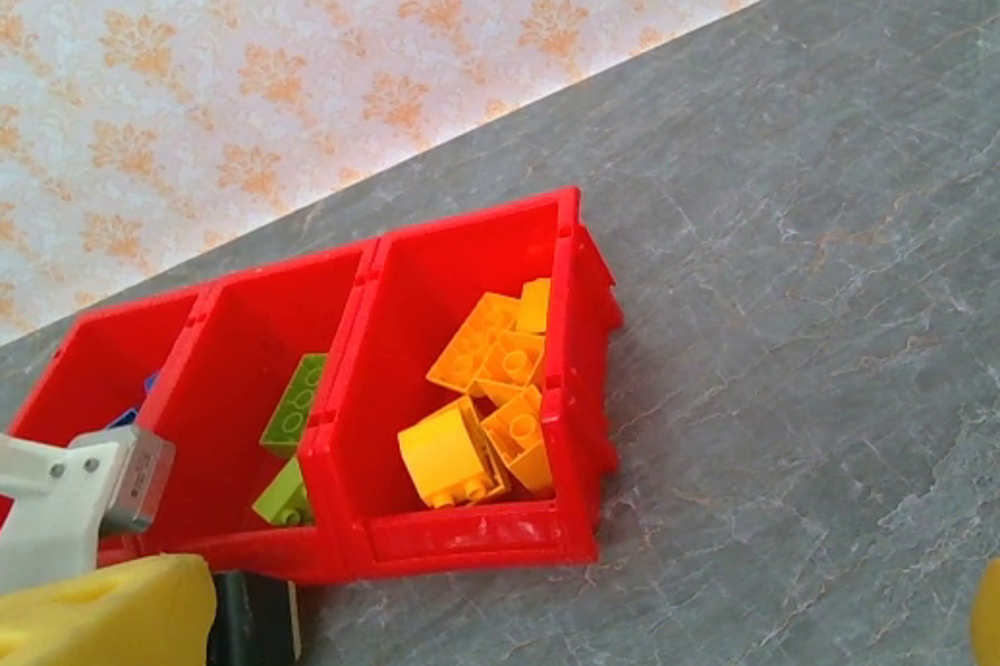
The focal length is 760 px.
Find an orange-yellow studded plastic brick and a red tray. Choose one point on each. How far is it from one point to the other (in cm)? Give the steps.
Orange-yellow studded plastic brick: pixel (493, 315), depth ≈ 42.5 cm
Red tray: pixel (381, 302), depth ≈ 39.8 cm
Difference across the image ≈ 5.6 cm
Depth difference = 42.5 - 39.8 = 2.7 cm
Total distance = √(difference across the image² + depth difference²) = √(5.6² + 2.7²) = 6.2 cm
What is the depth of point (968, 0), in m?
0.495
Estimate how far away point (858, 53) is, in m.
0.501
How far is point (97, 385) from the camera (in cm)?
49.2
